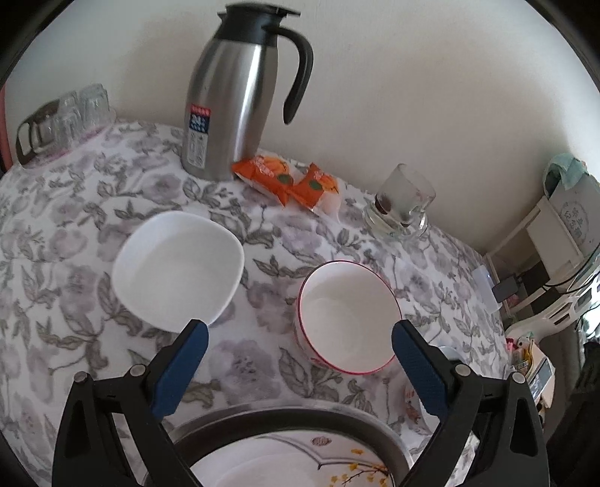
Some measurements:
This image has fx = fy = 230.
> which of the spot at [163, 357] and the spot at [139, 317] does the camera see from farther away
spot at [139, 317]
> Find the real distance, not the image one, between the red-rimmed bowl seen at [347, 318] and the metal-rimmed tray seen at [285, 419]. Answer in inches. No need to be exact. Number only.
6
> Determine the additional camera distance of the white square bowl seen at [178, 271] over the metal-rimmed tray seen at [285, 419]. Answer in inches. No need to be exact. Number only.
4
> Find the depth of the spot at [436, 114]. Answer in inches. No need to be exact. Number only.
13
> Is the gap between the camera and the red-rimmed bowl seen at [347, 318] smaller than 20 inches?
Yes.
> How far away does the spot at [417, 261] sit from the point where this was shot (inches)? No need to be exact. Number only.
15
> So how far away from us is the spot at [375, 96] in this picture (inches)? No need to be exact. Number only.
13
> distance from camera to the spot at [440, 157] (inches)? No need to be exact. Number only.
15
